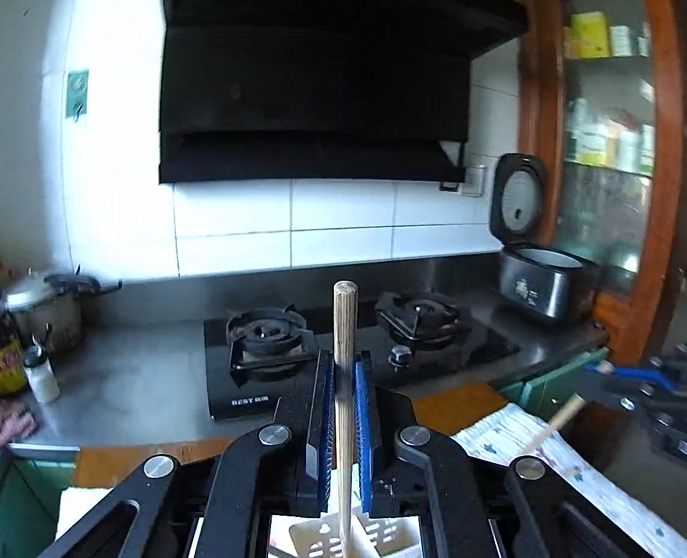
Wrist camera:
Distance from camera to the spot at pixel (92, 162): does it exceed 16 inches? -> Yep
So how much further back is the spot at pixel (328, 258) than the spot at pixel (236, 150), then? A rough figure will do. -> Roughly 10 inches farther from the camera.
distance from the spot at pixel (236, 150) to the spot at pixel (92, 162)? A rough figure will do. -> roughly 16 inches
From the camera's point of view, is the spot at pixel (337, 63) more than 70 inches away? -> Nope
